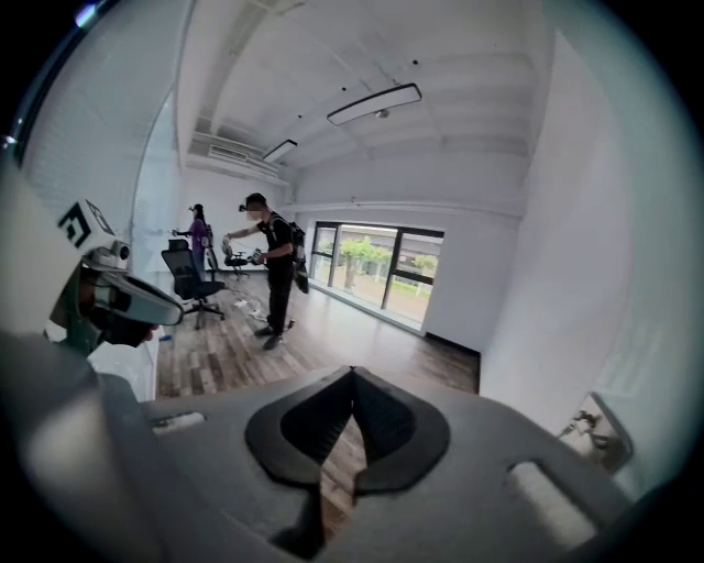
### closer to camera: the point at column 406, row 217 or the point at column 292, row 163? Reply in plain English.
Comparing how far the point at column 406, row 217 and the point at column 292, row 163 are from the camera, the nearer is the point at column 406, row 217.

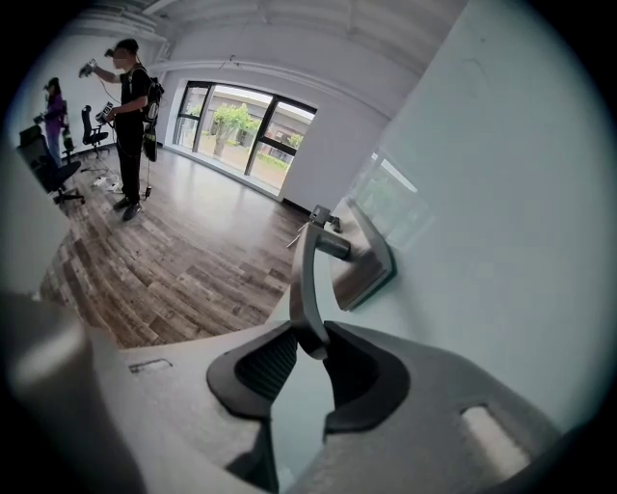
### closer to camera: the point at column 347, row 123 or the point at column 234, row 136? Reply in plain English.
Comparing how far the point at column 347, row 123 and the point at column 234, row 136 are from the camera, the nearer is the point at column 347, row 123.

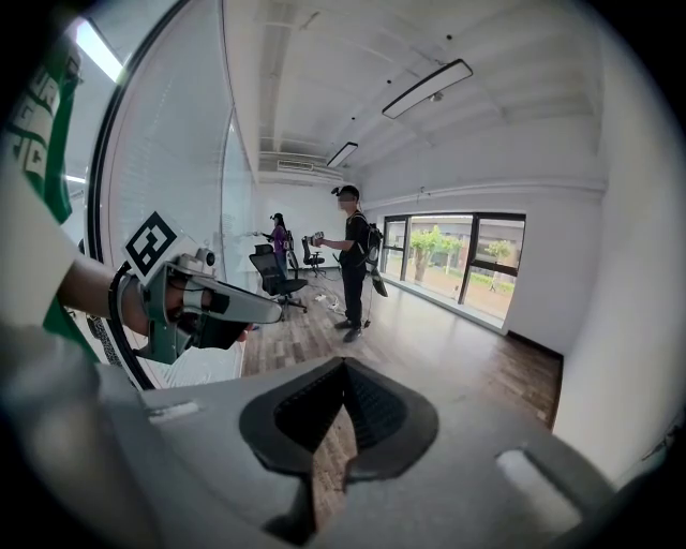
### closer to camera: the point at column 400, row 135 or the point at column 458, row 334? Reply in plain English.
Comparing how far the point at column 400, row 135 and the point at column 458, row 334 are from the camera, the nearer is the point at column 458, row 334.

